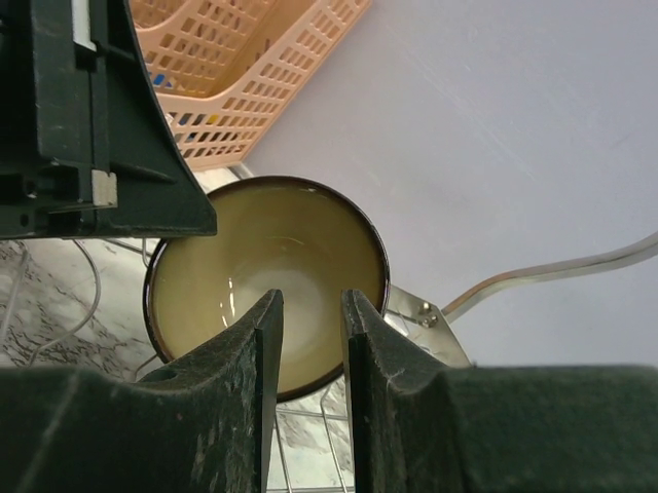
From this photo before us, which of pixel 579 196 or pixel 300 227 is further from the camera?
pixel 579 196

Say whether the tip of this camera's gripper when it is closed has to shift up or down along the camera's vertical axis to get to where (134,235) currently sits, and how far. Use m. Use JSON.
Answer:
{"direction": "up", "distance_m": 0.023}

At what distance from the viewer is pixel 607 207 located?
442mm

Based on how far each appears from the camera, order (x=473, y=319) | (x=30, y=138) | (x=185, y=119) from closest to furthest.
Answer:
1. (x=30, y=138)
2. (x=185, y=119)
3. (x=473, y=319)

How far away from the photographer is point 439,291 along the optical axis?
1.684ft

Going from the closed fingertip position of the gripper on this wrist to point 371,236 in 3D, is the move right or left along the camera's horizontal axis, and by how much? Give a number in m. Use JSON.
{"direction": "right", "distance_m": 0.027}

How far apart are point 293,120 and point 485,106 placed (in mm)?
223

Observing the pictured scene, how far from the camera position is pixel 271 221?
0.706 feet

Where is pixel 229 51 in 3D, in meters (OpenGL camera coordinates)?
(-0.116, 0.225, -0.460)

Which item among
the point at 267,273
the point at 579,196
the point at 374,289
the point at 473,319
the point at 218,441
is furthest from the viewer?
the point at 473,319

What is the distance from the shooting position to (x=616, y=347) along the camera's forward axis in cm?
48.4

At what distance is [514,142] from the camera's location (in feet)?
1.465

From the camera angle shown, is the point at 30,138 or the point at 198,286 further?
the point at 198,286

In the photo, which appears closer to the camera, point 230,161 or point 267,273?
point 267,273

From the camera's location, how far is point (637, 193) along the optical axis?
1.415ft

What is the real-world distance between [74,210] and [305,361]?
0.111 m

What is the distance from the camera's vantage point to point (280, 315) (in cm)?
14.1

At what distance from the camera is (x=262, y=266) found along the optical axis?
216mm

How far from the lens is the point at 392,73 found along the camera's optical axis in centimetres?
45.8

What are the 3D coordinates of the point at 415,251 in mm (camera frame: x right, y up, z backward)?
(106, -3, -506)

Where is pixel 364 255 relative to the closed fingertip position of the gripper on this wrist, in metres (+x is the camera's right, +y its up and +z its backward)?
(0.024, 0.015, -0.055)

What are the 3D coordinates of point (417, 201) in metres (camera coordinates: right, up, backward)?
(0.105, 0.056, -0.489)

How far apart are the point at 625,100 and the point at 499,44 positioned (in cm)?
14.1

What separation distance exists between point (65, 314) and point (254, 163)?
0.338m

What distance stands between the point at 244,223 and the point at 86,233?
0.096 metres

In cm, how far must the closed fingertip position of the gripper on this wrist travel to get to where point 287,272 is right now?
6.9

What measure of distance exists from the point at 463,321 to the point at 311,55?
36.6cm
